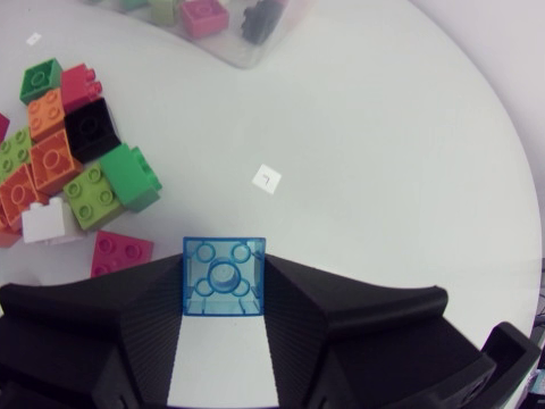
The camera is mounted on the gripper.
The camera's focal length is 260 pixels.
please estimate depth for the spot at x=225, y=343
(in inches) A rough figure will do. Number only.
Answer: 6
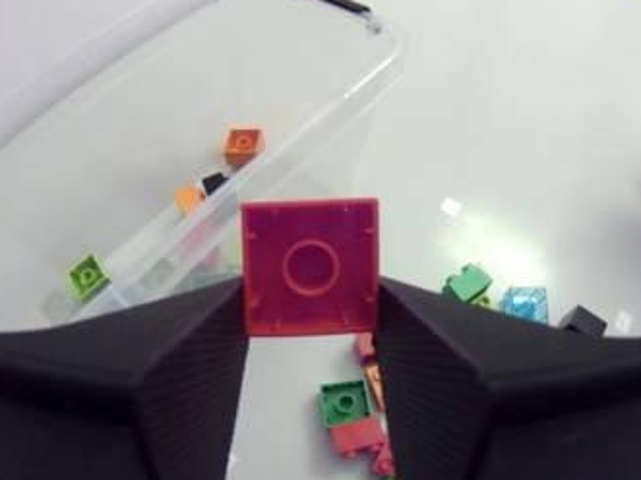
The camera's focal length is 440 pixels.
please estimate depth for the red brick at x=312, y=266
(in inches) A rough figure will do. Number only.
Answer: 4
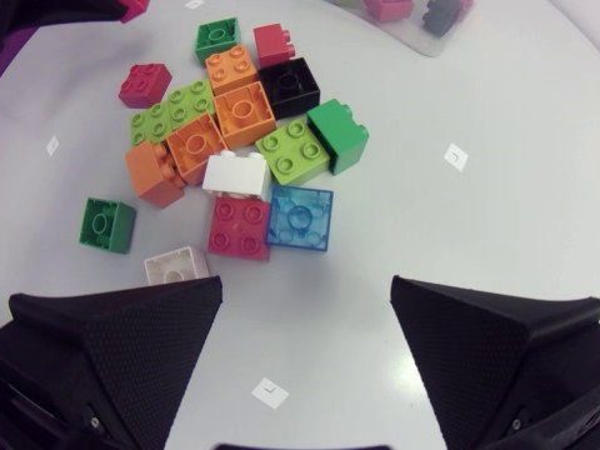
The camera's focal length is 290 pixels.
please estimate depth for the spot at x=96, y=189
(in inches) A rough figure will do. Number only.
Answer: 7
